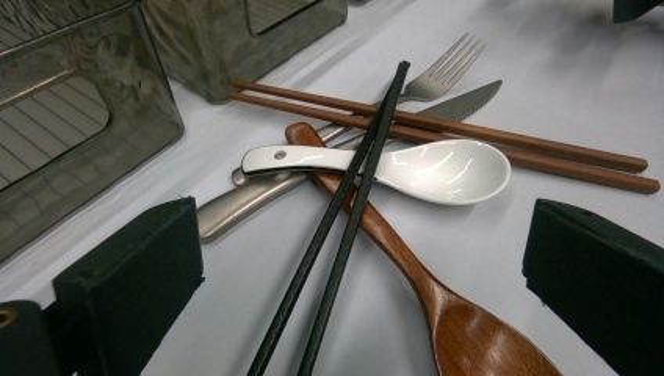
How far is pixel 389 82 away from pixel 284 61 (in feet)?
0.253

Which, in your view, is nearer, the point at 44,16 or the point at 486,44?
the point at 44,16

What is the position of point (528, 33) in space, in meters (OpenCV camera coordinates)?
(0.173, -0.136, 0.297)

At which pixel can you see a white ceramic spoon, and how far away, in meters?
(439, 168), 0.180 meters

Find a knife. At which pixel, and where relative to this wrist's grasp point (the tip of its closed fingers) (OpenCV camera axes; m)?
[469,97], offset (0.084, -0.069, 0.118)

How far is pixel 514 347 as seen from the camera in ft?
0.415

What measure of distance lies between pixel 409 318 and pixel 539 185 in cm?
11.3

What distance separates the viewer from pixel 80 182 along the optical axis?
157mm

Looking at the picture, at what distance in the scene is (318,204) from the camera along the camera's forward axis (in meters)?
0.175

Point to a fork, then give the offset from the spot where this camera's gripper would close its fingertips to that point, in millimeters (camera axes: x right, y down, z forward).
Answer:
[445,71], offset (74, -94, 137)

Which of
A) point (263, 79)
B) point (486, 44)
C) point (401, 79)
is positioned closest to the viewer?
point (401, 79)

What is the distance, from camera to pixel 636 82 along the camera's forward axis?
260mm

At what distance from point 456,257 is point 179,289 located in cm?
12.6

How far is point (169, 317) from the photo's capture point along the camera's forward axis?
7.5 centimetres

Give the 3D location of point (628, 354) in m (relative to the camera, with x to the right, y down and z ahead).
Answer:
(0.056, 0.031, 0.063)

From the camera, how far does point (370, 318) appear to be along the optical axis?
0.143m

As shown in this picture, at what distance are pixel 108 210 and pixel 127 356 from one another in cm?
12.8

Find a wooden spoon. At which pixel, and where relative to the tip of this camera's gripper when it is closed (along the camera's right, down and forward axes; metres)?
(469, 336), offset (0.042, 0.048, 0.014)

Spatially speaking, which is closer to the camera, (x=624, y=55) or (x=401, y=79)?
(x=401, y=79)

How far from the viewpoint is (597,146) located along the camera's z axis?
0.215 metres

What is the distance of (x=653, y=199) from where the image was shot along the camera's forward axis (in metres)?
0.191
